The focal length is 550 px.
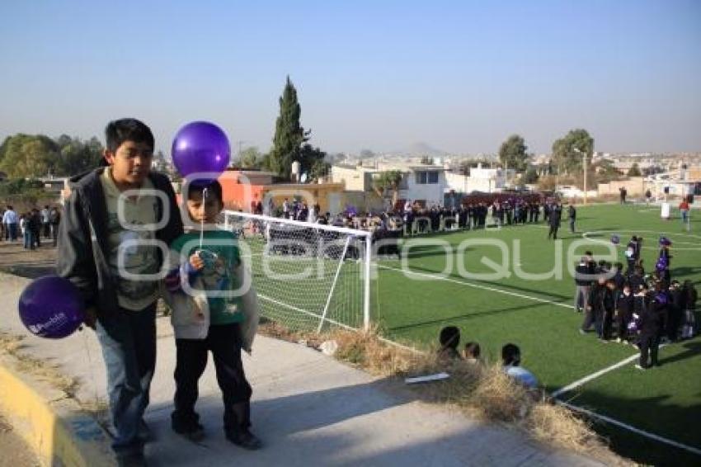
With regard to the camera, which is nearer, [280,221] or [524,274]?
[280,221]

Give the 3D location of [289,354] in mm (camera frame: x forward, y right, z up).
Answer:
(5047, -561, -1103)

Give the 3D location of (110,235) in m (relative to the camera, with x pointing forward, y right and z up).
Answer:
(2.91, -1.26, -0.01)

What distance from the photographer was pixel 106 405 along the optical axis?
150 inches

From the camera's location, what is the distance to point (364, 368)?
4688mm

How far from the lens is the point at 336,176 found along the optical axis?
5122cm

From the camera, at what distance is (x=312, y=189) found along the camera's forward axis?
32969 millimetres

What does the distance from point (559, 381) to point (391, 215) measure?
17.4 metres

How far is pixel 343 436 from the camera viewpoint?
11.3 ft

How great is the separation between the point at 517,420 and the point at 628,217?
1445 inches

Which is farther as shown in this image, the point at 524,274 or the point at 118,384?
the point at 524,274

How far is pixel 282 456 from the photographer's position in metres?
3.18

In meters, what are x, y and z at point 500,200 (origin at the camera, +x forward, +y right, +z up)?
(37.16, 10.06, 2.19)

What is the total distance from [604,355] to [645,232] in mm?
21935

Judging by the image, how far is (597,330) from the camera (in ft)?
33.4

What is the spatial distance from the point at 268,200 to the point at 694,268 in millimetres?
18469

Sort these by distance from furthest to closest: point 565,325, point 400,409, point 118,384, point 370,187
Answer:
point 370,187
point 565,325
point 400,409
point 118,384

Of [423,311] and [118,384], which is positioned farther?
[423,311]

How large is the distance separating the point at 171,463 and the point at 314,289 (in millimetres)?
8543

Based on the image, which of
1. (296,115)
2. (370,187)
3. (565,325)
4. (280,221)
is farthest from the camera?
(296,115)

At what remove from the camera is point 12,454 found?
366 centimetres

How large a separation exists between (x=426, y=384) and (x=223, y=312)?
180 centimetres

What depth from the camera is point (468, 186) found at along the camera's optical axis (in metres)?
68.1
